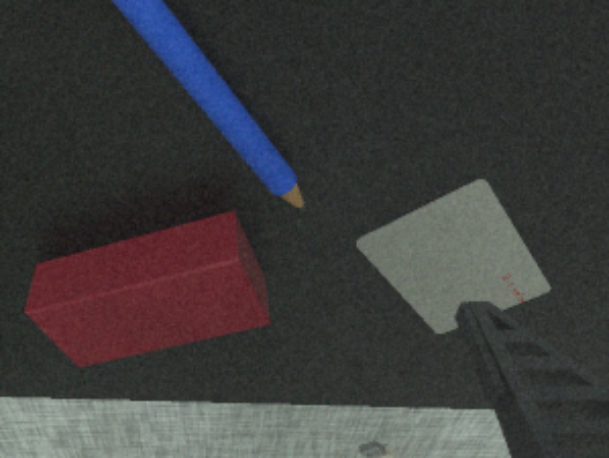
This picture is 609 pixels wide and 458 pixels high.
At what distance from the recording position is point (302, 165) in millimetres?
202

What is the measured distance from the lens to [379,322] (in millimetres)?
280

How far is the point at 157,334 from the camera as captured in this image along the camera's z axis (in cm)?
22.0

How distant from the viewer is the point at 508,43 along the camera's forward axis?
0.181 metres

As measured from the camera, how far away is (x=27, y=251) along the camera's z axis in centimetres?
21.2

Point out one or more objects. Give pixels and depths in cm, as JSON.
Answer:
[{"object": "card", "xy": [455, 255], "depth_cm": 25.0}, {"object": "pen", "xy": [153, 21], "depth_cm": 14.4}, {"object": "block", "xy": [151, 292], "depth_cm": 20.1}, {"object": "plug", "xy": [379, 454], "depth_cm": 37.7}]

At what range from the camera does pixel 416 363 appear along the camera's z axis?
0.311m

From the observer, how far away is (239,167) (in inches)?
7.81
